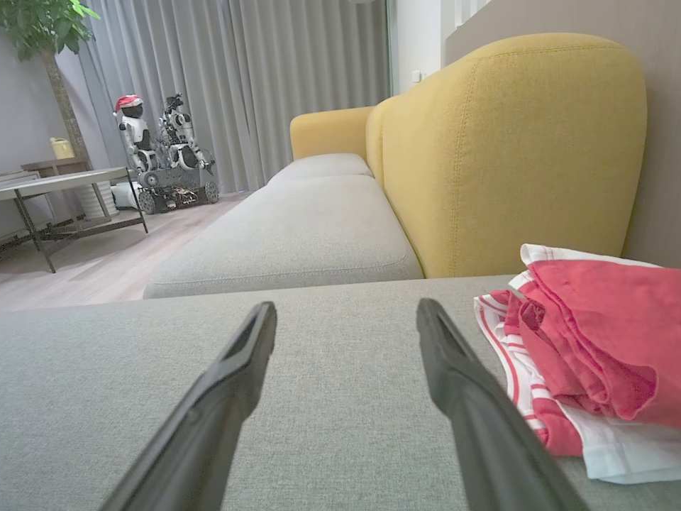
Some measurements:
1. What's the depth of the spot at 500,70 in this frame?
That's 502 millimetres.
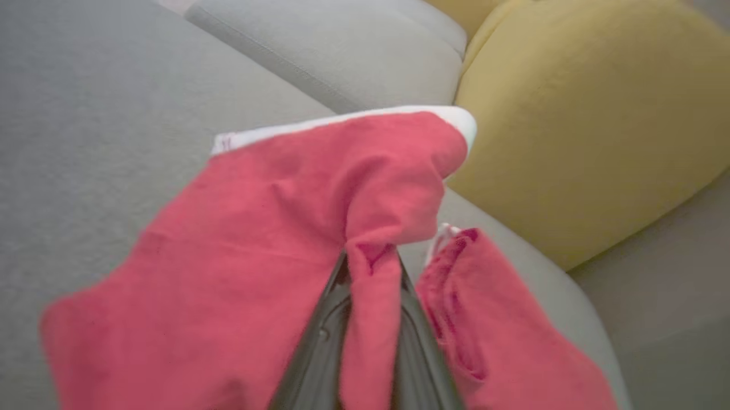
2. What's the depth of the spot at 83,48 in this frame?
That's 227 millimetres.
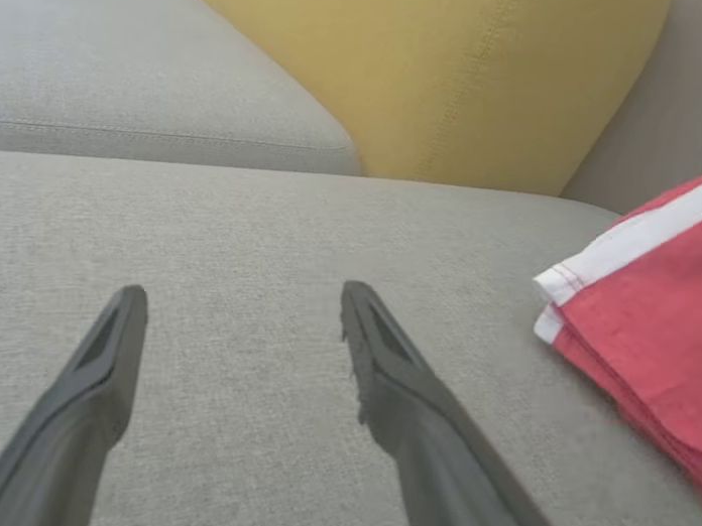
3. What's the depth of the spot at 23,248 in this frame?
That's 225 millimetres.
